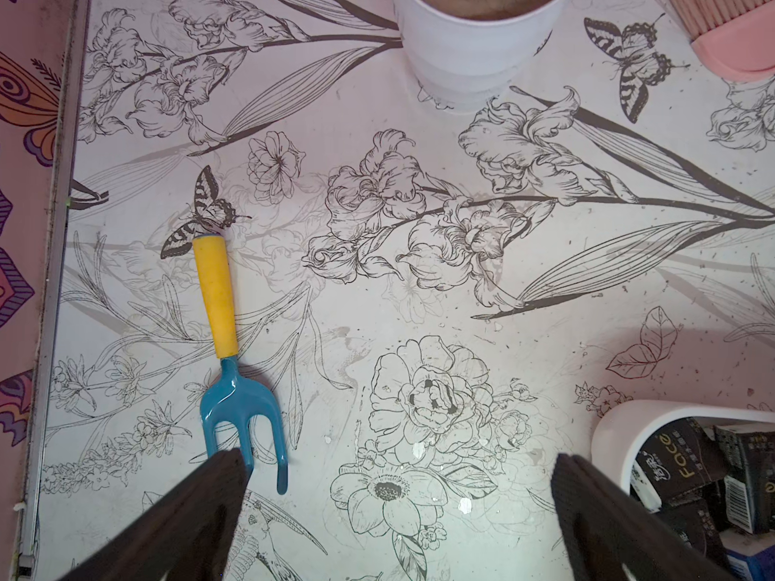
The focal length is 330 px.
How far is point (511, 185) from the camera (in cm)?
29.4
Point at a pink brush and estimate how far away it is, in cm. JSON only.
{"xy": [758, 37], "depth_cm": 28.0}
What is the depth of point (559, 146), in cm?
29.2
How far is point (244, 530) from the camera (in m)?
0.294
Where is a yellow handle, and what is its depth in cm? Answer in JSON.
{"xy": [210, 244], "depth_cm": 29.0}
